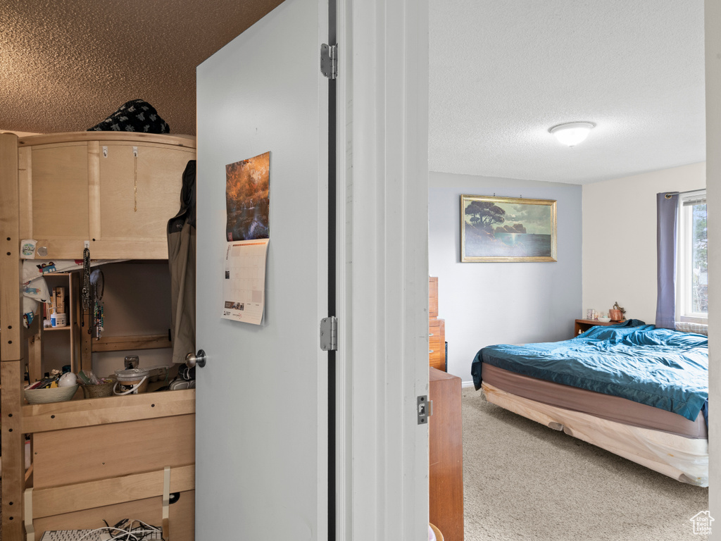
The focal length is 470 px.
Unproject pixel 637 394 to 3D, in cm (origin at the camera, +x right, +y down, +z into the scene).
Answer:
(167, 74, 281)

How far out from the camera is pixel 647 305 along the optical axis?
5109 mm

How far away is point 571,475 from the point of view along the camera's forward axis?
9.59 feet

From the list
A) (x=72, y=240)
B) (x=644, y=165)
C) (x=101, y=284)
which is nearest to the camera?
(x=72, y=240)

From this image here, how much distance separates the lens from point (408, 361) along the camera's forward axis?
1153mm

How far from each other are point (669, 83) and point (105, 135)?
2969 millimetres

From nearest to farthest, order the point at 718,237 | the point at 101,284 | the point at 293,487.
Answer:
the point at 718,237, the point at 293,487, the point at 101,284

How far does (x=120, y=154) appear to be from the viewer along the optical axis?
1941mm

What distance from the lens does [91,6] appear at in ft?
6.29

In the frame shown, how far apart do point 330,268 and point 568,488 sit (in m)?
2.39

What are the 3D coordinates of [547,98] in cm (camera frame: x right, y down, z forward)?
(117, -107, 292)

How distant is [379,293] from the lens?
1128 mm

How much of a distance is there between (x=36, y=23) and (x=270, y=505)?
218cm

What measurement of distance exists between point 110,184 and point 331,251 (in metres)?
1.25

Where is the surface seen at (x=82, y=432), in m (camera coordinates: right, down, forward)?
(-1.09, 0.63, 1.83)

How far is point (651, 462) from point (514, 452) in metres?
0.84

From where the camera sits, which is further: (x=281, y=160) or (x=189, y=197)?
(x=189, y=197)

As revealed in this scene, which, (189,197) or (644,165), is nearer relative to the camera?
(189,197)

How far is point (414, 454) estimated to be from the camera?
1153 mm

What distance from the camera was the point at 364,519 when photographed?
1126mm

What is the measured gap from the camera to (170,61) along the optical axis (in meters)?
2.42

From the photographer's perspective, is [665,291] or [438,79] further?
[665,291]

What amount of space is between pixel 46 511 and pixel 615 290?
5604mm
